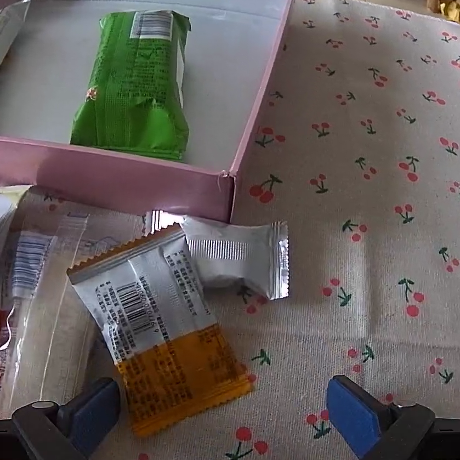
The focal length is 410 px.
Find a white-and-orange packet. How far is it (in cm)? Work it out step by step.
Location: (157, 324)
Opposite edges: (125, 245), (196, 414)
Apparent span = sqrt((196 - 125)**2 + (414 - 245)**2) = 183 px
True span ~ 7.3 cm
Depth = focal length * true span / apparent span = 410 * 7.3 / 183 = 16.4 cm
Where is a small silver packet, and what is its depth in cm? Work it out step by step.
Location: (239, 258)
Opposite edges: (214, 288), (220, 222)
Apparent span = sqrt((220 - 214)**2 + (288 - 222)**2) = 66 px
True span ~ 2.8 cm
Depth = focal length * true span / apparent span = 410 * 2.8 / 66 = 17.4 cm
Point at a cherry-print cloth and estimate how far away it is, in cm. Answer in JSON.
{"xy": [442, 181], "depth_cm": 20.3}
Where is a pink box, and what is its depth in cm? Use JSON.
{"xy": [47, 159], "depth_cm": 16.0}
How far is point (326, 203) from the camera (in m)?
0.196
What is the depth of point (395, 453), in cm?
6.9
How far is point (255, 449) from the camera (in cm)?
15.2
